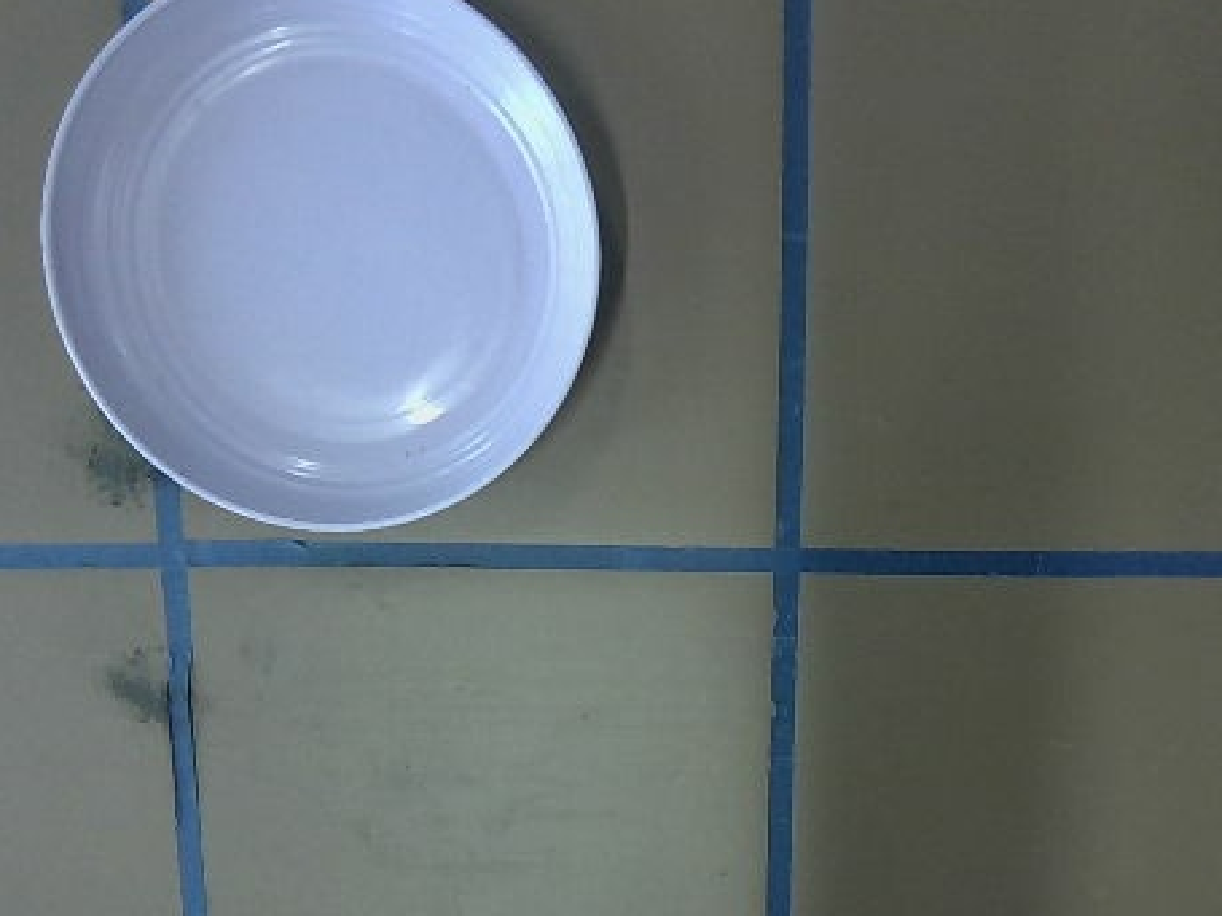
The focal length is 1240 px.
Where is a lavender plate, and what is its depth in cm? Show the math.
Location: (323, 243)
Edge pixels: (41, 241), (600, 241)
Span in pixels = 600 - 41 = 559 px
True span ≈ 19.7 cm
Distance from the camera = focal length × true span / span in pixels = 1240 × 19.7 / 559 = 43.7 cm
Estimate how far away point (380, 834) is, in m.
0.503
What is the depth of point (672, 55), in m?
0.448
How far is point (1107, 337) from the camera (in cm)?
46.4
